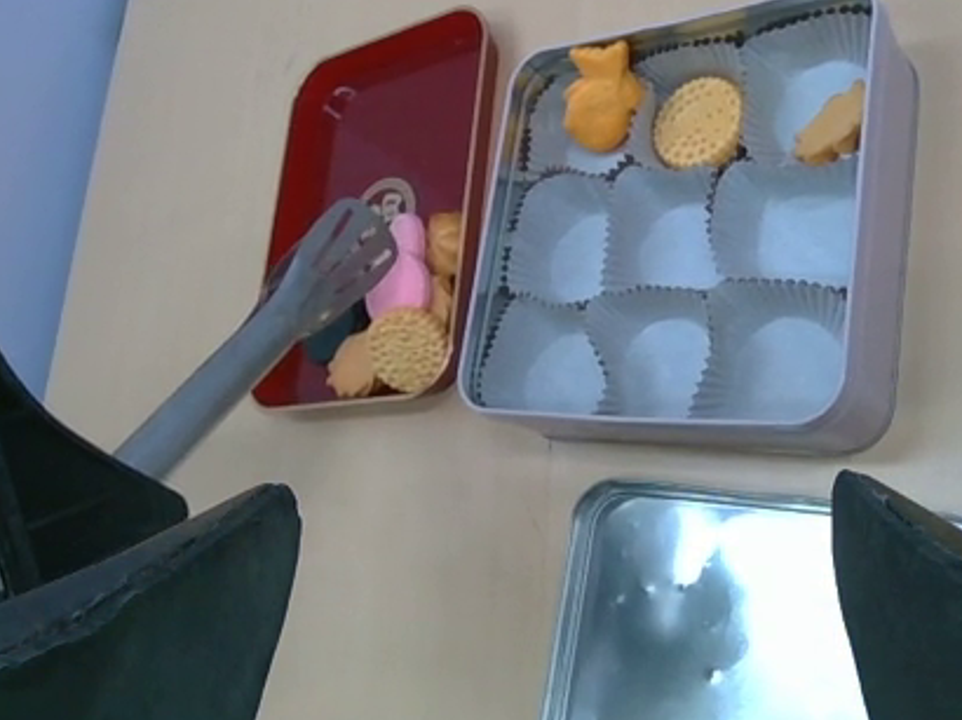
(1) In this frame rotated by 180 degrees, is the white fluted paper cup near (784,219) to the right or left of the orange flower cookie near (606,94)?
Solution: Left.
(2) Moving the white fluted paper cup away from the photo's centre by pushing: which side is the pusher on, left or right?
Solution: Left.
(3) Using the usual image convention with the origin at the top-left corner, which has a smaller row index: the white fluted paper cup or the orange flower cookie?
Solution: The orange flower cookie.
